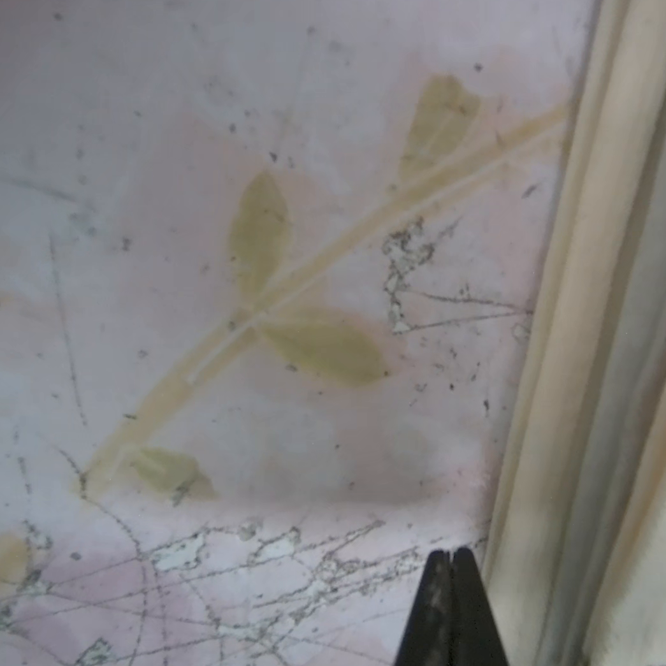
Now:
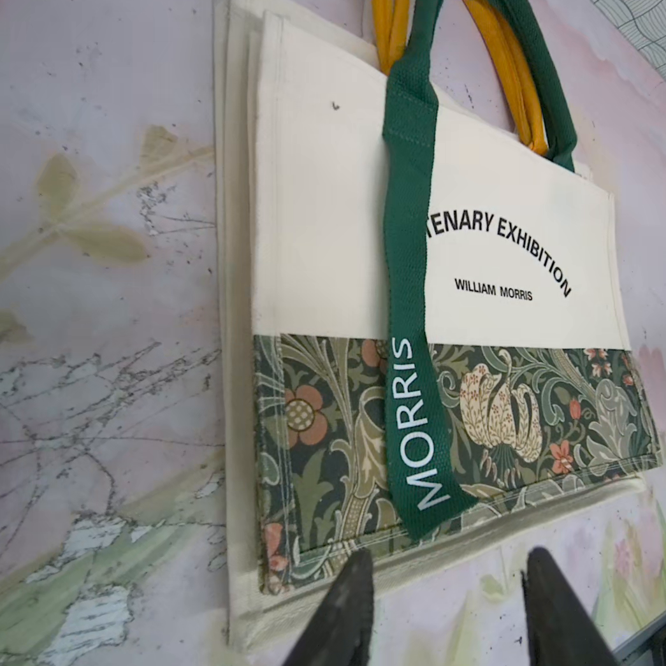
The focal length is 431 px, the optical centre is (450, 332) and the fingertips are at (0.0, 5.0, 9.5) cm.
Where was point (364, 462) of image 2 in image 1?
out of view
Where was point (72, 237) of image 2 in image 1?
[276, 337]
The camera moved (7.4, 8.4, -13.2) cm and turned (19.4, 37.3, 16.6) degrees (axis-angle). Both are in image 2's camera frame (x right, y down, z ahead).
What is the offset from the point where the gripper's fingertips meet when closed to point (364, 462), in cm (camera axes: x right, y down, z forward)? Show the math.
Same point in image 1: out of view, so can't triangulate
Depth ≈ 20.9 cm
Right of the camera ≈ -4.2 cm
Down from the camera ≈ 5.9 cm
Offset = (right, down, depth) - fingertips = (-4.2, 5.9, 20.9) - (0.0, 5.0, 9.5) = (-4.2, 0.9, 11.4) cm
Between the fingers? no
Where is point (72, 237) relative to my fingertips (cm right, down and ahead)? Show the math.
Same point in image 1: (276, 337)
Lens distortion: small
With the camera's turn undone = (276, 337) rotated by (-19.4, -37.3, -16.6) degrees = (-295, 746)
Parallax in y = 746 - 237 = 509 px
Pixels from centre = 746 - 332 = 414 px
Depth = (focal length · move down - pixels from centre · move ahead) / parallax = (431 · 8.4 - 414 · (-13.2)) / 509 = (3620.4 - (-5464.8)) / 509 = 9085.2 / 509 = 17.8 cm
Right of the camera ≈ -15.6 cm
Down from the camera ≈ -3.7 cm
Offset = (right, down, depth) - fingertips = (-15.6, -3.7, 17.8) - (0.0, 5.0, 9.5) = (-15.6, -8.7, 8.3) cm
Between the fingers? no
